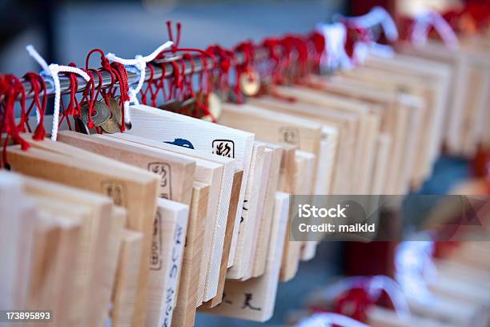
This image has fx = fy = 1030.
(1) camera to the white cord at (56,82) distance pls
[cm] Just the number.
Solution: 64
